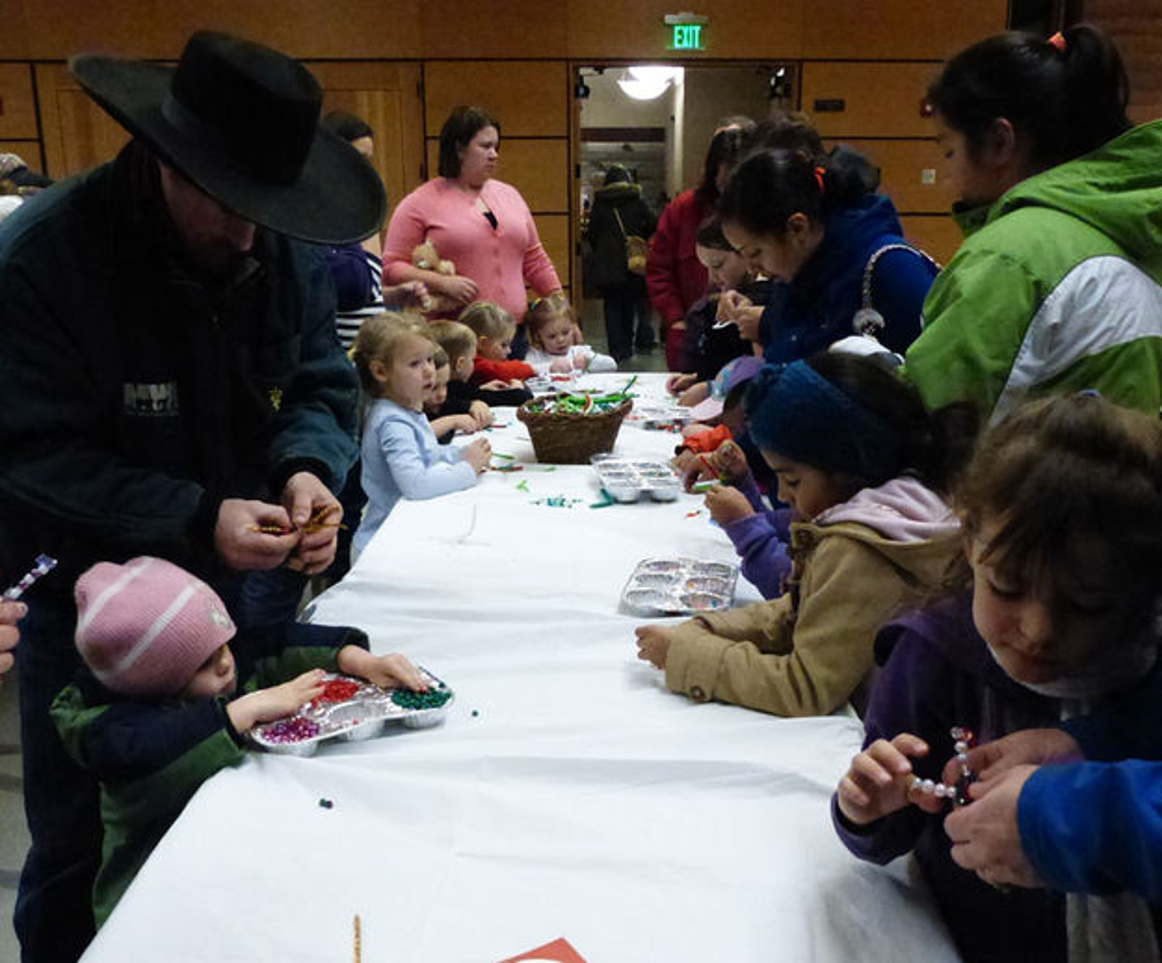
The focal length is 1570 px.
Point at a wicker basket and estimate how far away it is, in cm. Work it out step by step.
Pixel: (571, 432)
Opposite edges: (528, 434), (620, 426)
Apparent span = √((620 - 528)² + (434 - 426)²) = 92 px
Actual span ≈ 17.5 cm
Distance = focal length × actual span / apparent span = 1570 × 17.5 / 92 = 298.6 cm
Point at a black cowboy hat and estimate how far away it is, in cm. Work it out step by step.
Pixel: (244, 136)
Opposite edges: (84, 54), (382, 218)
Apparent span = √((382 - 84)² + (218 - 54)²) = 340 px
Actual span ≈ 37.8 cm
Distance = focal length × actual span / apparent span = 1570 × 37.8 / 340 = 174.5 cm
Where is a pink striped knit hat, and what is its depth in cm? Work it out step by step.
Pixel: (147, 625)
Opposite edges: (77, 612), (231, 638)
Apparent span = √((231 - 77)² + (638 - 612)²) = 156 px
Actual span ≈ 17.4 cm
Distance = focal length × actual span / apparent span = 1570 × 17.4 / 156 = 175.1 cm
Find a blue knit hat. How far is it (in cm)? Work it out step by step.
Pixel: (820, 424)
Opposite edges: (750, 387), (900, 465)
Apparent span = √((900 - 750)² + (465 - 387)²) = 169 px
Actual span ≈ 19.9 cm
Distance = focal length × actual span / apparent span = 1570 × 19.9 / 169 = 184.9 cm
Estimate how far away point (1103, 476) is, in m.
1.305
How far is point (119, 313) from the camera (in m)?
1.825
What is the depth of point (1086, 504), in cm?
130.2
